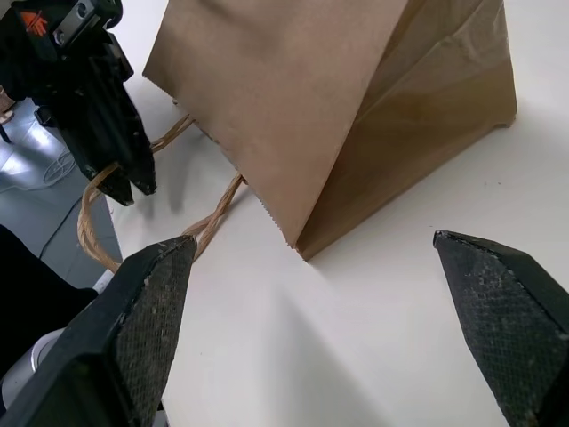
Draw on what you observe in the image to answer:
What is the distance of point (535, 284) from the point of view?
0.218ft

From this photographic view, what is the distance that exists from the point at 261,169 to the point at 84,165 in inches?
4.69

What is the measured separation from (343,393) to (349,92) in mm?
102

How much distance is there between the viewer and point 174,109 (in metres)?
0.258

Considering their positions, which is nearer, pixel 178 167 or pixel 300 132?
pixel 300 132

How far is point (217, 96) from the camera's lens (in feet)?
0.567

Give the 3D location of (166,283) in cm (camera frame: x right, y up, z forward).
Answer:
(-2.6, -1.6, 8.0)

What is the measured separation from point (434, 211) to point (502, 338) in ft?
0.263

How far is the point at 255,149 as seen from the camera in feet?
0.498

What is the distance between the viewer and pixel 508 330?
70 mm

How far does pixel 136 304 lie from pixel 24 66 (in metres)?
0.172

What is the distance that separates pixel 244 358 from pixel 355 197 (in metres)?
0.084

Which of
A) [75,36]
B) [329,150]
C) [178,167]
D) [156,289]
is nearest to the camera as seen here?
[156,289]

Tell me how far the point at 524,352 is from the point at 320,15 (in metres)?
0.107

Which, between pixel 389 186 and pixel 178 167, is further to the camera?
pixel 178 167

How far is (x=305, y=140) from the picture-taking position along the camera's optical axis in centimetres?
12.5

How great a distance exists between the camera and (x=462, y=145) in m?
0.155

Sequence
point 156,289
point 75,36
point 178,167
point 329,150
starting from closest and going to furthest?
point 156,289
point 329,150
point 75,36
point 178,167

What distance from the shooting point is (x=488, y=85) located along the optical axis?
13.5 cm

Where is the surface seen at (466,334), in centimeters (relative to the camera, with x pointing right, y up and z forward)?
(4.6, -3.0, 8.6)

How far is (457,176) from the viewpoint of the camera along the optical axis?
150mm

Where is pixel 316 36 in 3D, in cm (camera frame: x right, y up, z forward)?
(1.2, 5.9, 11.5)

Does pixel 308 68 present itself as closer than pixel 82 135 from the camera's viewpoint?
Yes
